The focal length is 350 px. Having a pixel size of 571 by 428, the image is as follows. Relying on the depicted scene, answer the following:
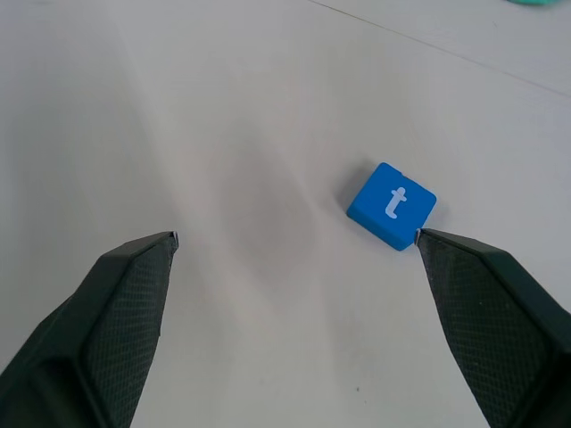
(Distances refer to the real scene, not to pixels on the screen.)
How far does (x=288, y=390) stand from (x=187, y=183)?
3.90 inches

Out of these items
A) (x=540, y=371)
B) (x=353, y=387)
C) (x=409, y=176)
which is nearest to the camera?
(x=540, y=371)

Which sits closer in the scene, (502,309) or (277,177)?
(502,309)

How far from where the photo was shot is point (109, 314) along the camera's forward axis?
0.061m

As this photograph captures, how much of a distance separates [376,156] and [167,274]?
125mm

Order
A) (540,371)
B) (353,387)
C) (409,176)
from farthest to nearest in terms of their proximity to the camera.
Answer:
1. (409,176)
2. (353,387)
3. (540,371)

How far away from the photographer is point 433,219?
16.9 centimetres

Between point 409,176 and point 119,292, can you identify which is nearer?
point 119,292

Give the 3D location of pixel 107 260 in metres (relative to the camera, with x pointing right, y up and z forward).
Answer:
(-0.036, -0.010, 0.073)

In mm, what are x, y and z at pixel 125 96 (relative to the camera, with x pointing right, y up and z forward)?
(-81, 61, 182)

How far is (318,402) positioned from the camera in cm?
13.1

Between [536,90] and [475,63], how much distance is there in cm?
4.0

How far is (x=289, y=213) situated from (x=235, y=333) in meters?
0.059

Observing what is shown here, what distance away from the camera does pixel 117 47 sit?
0.190 metres

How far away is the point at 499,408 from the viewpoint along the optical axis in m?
0.066

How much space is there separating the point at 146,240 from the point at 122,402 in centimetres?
4.0

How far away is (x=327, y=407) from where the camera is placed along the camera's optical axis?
0.131 metres

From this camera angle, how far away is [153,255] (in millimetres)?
85

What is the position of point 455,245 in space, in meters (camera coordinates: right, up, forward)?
(0.041, -0.008, 0.083)

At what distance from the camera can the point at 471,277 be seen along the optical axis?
7.5cm

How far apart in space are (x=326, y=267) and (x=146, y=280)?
0.091 metres

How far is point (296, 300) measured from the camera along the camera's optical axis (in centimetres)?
14.7

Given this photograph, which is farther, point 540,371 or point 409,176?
point 409,176
